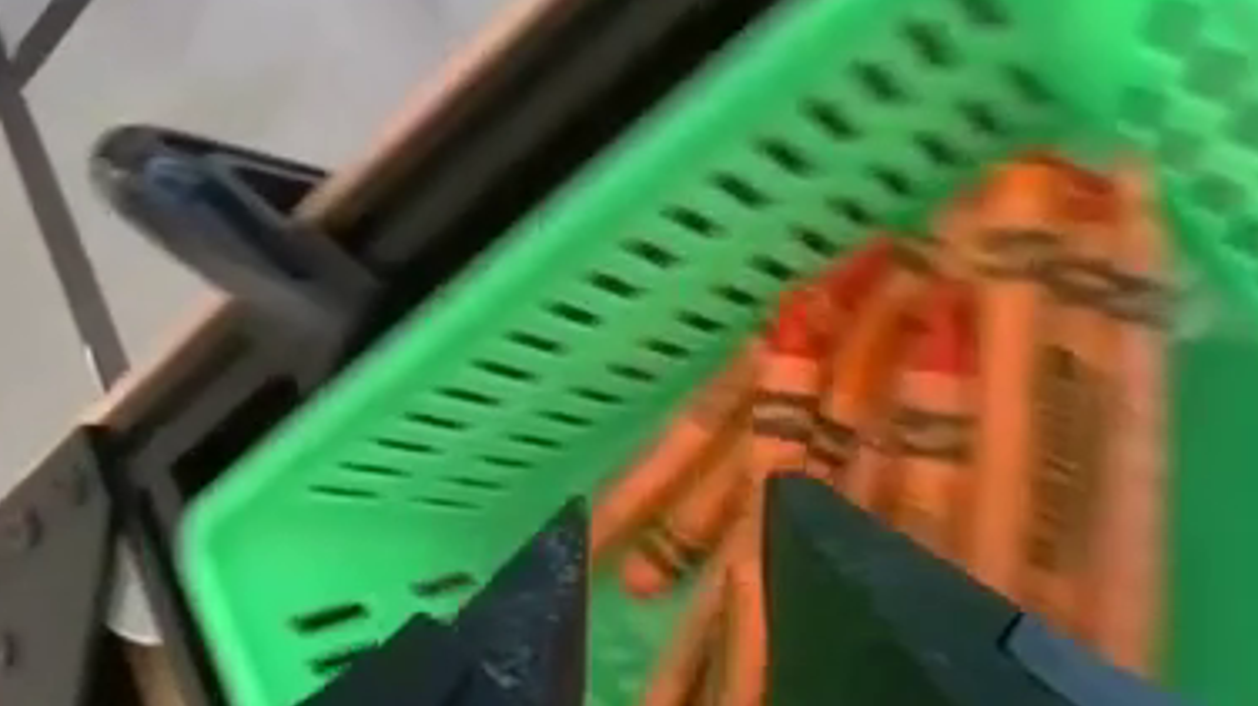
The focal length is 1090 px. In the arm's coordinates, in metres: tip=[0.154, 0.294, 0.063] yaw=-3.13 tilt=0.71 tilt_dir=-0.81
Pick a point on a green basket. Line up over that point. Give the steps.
Green basket: pixel (1068, 8)
Spot straight below the gripper: (834, 519)
Offset right in the image ≈ 0.041 m
Offset up in the image ≈ 0.058 m
Image right, in the arm's axes = (cos(yaw), sin(yaw)) = (cos(-3.13), sin(-3.13)) = (-1.000, -0.012)
Image up, in the arm's axes = (-sin(yaw), cos(yaw)) = (0.012, -1.000)
Move = offset right × image right + offset up × image up = 0.041 × (-1.000, -0.012) + 0.058 × (0.012, -1.000) = (-0.040, -0.058) m
Target = tip + move = (0.154, 0.294) + (-0.040, -0.058) = (0.114, 0.236) m
Length of the move = √((-0.040)² + (-0.058)²) = 0.070 m
Lined up to begin with (within 0.02 m)? 0.070 ≥ 0.02, so no
